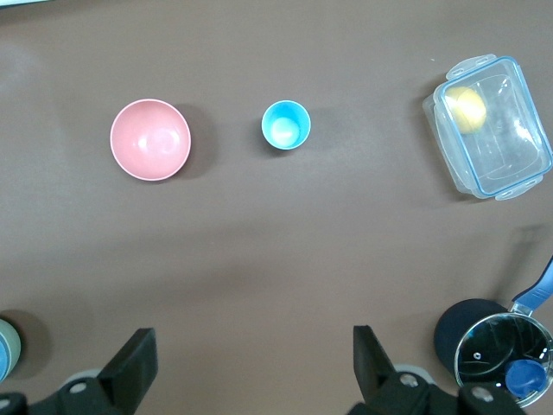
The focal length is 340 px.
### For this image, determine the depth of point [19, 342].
627mm

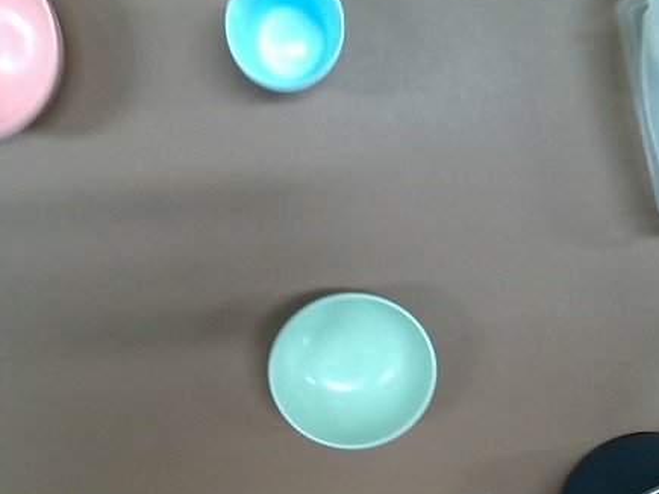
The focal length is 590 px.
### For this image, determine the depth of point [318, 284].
505mm

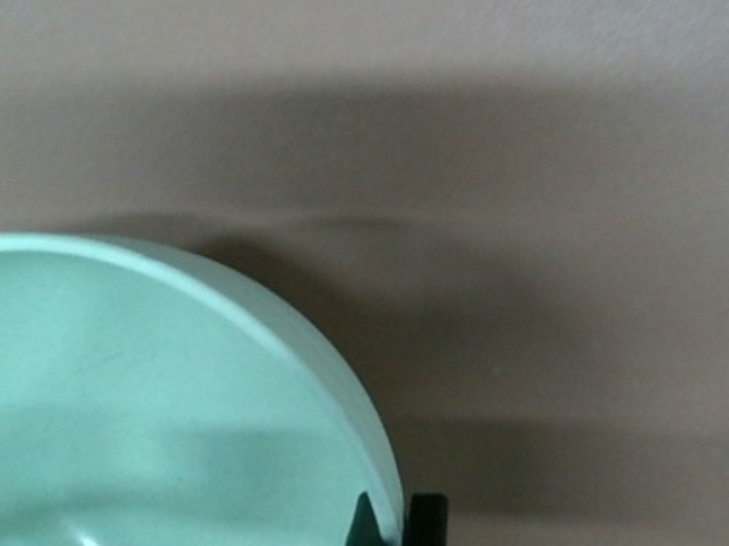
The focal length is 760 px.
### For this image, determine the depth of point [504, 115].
162mm

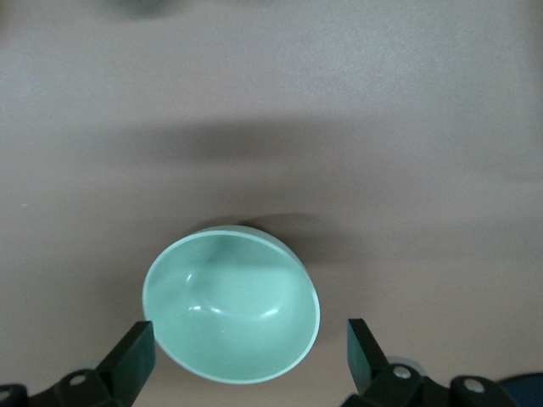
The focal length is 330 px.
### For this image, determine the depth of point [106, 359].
116mm

